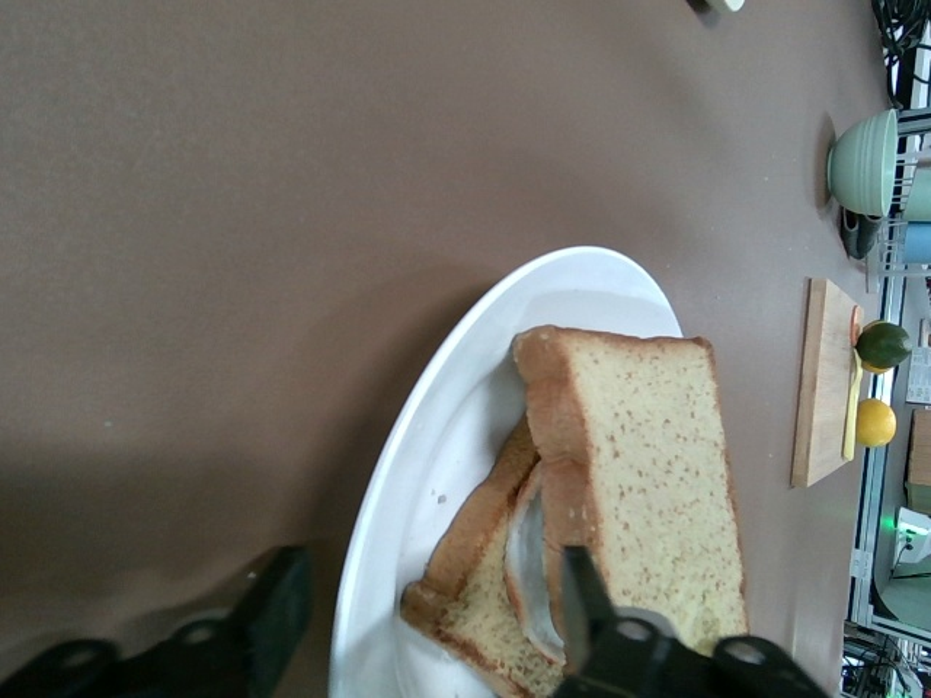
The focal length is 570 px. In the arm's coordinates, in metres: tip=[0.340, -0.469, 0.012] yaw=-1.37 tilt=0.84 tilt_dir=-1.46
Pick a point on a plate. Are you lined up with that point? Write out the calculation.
Plate: pixel (438, 423)
Going straight down, the gripper lands at: (413, 558)
Offset right in the picture: about 0.003 m
Offset up in the picture: about 0.043 m
Picture right, in the arm's axes = (cos(yaw), sin(yaw)) = (cos(-1.37), sin(-1.37)) = (0.199, -0.980)
Picture up, in the arm's axes = (-sin(yaw), cos(yaw)) = (0.980, 0.199)
Move = offset right * picture right + offset up * picture up = 0.003 * (0.199, -0.980) + 0.043 * (0.980, 0.199) = (0.043, 0.006) m
Target = tip + move = (0.340, -0.469) + (0.043, 0.006) = (0.383, -0.463) m
Length of the move = sqrt(0.043^2 + 0.006^2) = 0.043 m
Lined up (within 0.02 m)? 0.043 >= 0.02, so no
